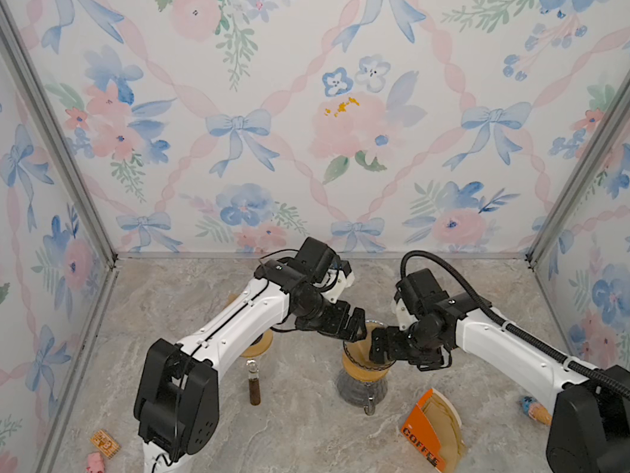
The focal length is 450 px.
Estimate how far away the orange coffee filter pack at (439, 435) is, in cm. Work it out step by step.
Opposite edges: (420, 454), (458, 416)
True size ~ 10.8 cm
Size in pixels = sqrt((458 - 420)**2 + (454 - 416)**2) = 54 px
Depth = focal length * true size / size in pixels = 450 * 10.8 / 54 = 90.0 cm
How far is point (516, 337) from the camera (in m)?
0.581
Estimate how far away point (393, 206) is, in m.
1.164
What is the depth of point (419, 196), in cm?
114.6
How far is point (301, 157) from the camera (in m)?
1.063
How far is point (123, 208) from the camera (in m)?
1.160
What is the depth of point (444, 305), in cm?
67.0
